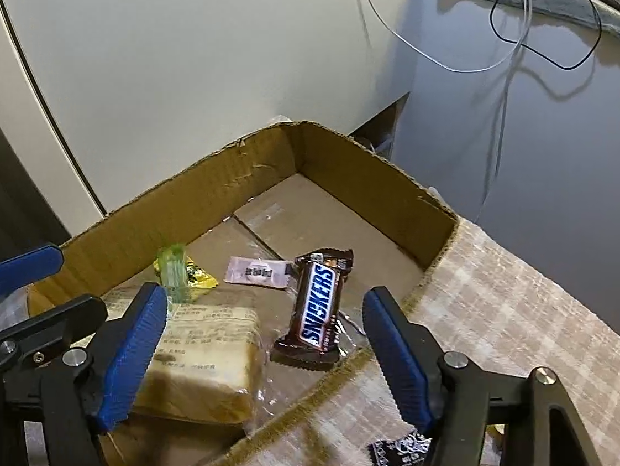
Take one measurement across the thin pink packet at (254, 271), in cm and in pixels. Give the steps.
True size ≈ 4.7 cm
Endpoints: (226, 270), (287, 274)
Size in pixels = √((287 − 226)² + (274 − 270)²) = 61 px
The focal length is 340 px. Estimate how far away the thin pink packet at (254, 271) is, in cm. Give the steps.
Distance = focal length × true size ÷ size in pixels = 340 × 4.7 ÷ 61 = 26.2 cm
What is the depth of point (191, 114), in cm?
33.6
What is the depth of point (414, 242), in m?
0.237
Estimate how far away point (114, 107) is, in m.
0.272
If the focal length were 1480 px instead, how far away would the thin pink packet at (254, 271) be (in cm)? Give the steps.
Distance = focal length × true size ÷ size in pixels = 1480 × 4.7 ÷ 61 = 114.0 cm
